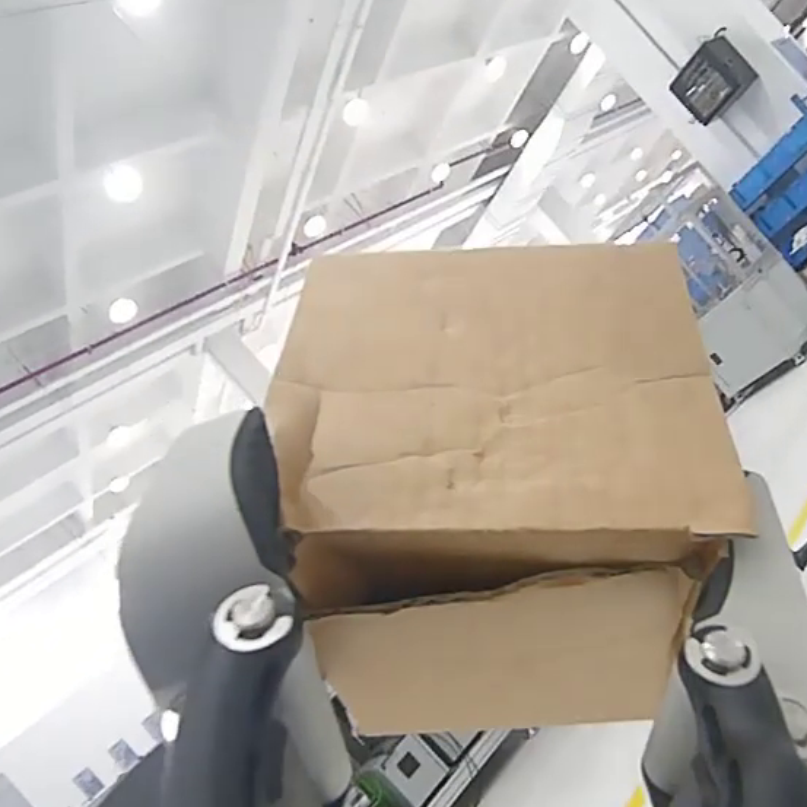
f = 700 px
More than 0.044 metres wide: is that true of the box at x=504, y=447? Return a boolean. true
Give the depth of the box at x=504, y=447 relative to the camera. 0.115 metres
